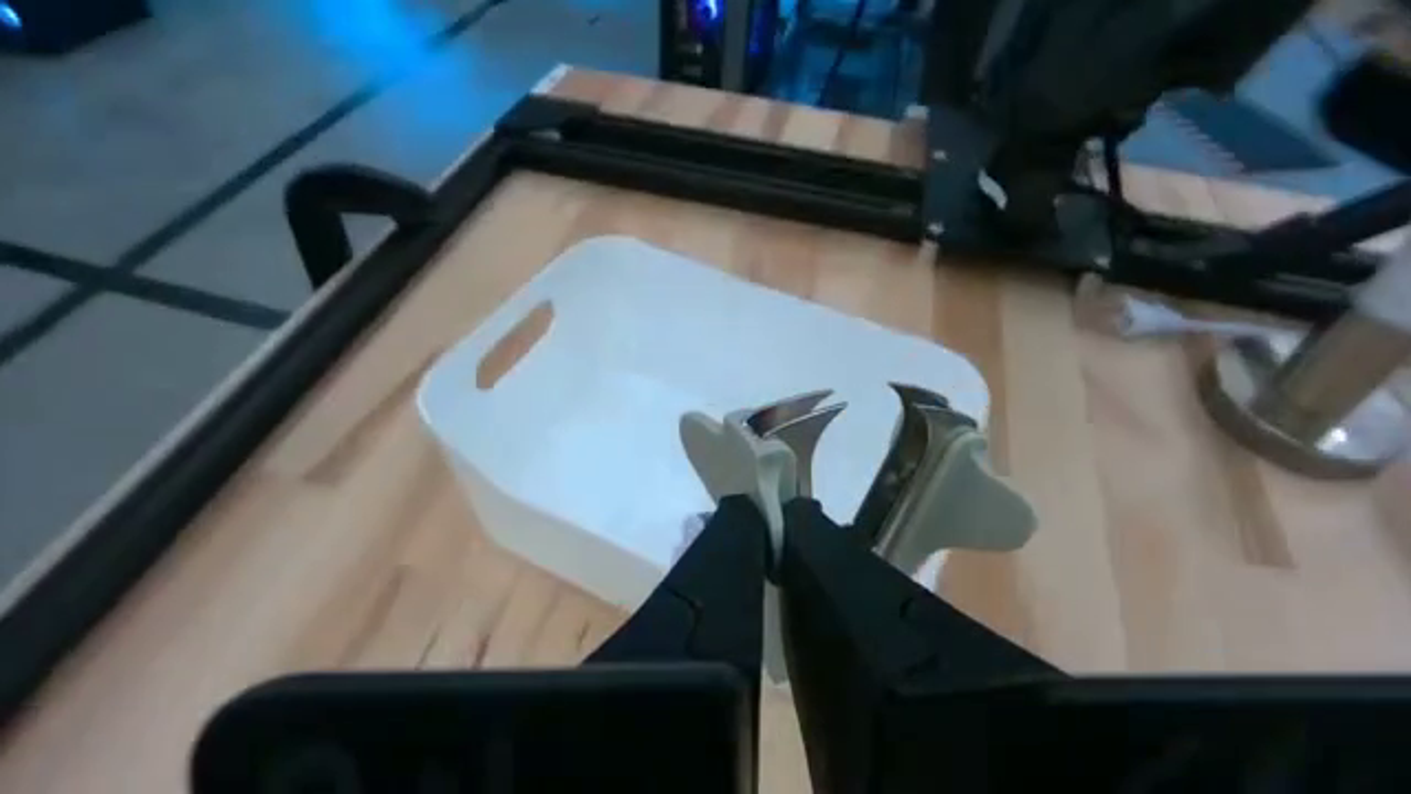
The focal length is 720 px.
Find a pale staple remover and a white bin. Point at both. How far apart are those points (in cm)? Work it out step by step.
Pale staple remover: at (938, 477), depth ≈ 12.9 cm
White bin: at (596, 420), depth ≈ 36.2 cm
Difference across the image ≈ 9.9 cm
Depth difference = 36.2 - 12.9 = 23.3 cm
Straight-line distance = sqrt(difference across the image^2 + depth difference^2) = sqrt(9.9^2 + 23.3^2) = 25.3 cm
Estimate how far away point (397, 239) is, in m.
0.437
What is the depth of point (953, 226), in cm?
47.6
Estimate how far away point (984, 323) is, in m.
0.445
